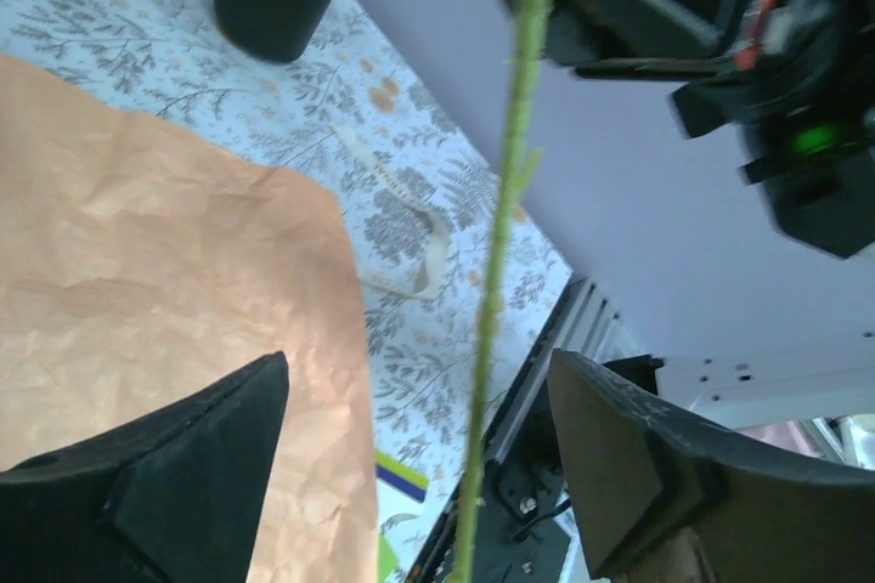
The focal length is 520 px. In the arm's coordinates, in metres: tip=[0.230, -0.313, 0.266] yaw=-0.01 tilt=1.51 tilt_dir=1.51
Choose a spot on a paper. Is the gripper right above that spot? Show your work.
Paper: at (130, 260)
Spot straight below the gripper: (167, 518)
Error right in the picture ≈ -0.071 m
Error up in the picture ≈ 0.156 m
Picture right, in the arm's axes = (cos(yaw), sin(yaw)) = (cos(-0.01), sin(-0.01)) = (1.000, -0.010)
Picture up, in the arm's axes = (-sin(yaw), cos(yaw)) = (0.010, 1.000)
Move = error right · picture right + error up · picture up = -0.071 · (1.000, -0.010) + 0.156 · (0.010, 1.000) = (-0.069, 0.157) m
New position = tip + move = (0.230, -0.313) + (-0.069, 0.157) = (0.161, -0.156) m
Distance to move = √((-0.069)² + 0.157²) = 0.171 m
Lined up (within 0.02 m)? 0.171 ≥ 0.02, so no
